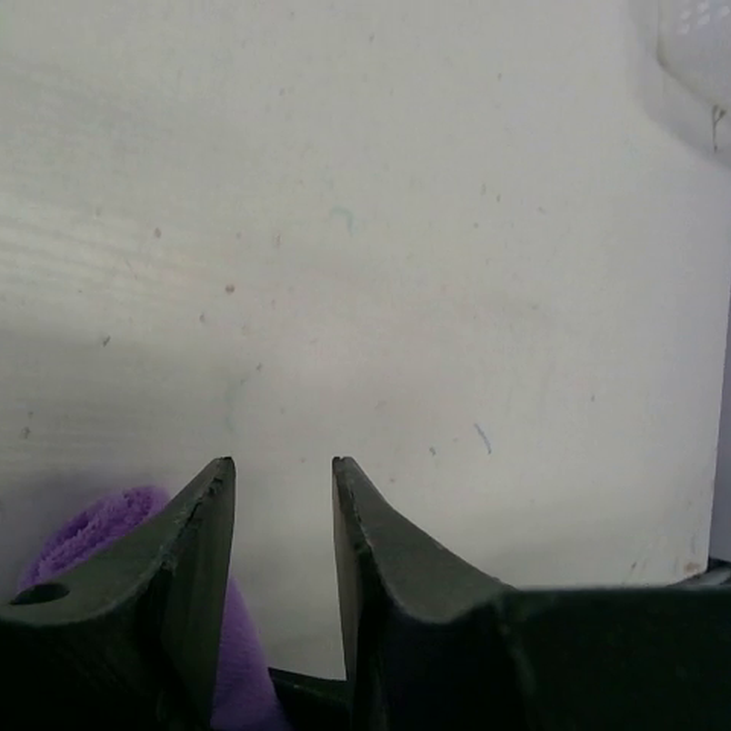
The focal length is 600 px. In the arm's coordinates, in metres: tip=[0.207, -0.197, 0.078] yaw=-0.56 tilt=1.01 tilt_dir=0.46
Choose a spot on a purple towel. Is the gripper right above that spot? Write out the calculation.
Purple towel: at (244, 701)
Where the gripper would land: (162, 436)
Error right in the image ≈ 0.011 m
Error up in the image ≈ -0.081 m
Image right, in the arm's axes = (cos(yaw), sin(yaw)) = (cos(-0.56), sin(-0.56)) = (0.847, -0.531)
Image up, in the arm's axes = (-sin(yaw), cos(yaw)) = (0.531, 0.847)
Move = error right × image right + error up × image up = 0.011 × (0.847, -0.531) + (-0.081) × (0.531, 0.847) = (-0.034, -0.074) m
Goal = tip + move = (0.207, -0.197) + (-0.034, -0.074) = (0.173, -0.271) m
Distance to move = √((-0.034)² + (-0.074)²) = 0.081 m
Lined up (within 0.02 m)? 0.081 ≥ 0.02, so no
